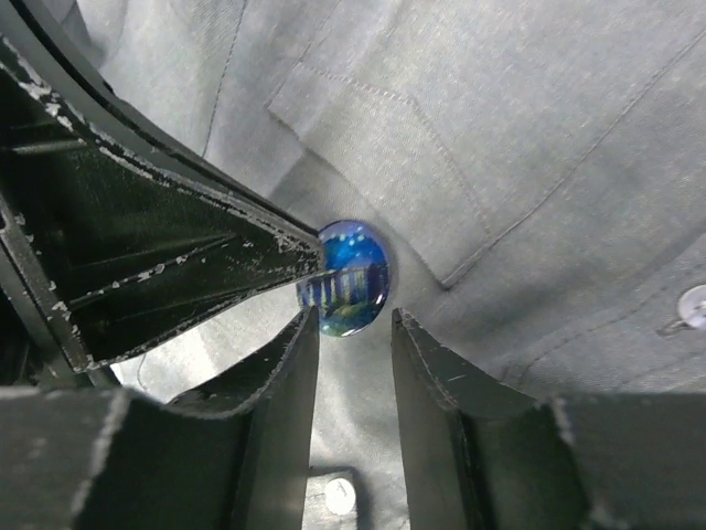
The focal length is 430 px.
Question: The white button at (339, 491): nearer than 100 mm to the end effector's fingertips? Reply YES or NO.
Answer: YES

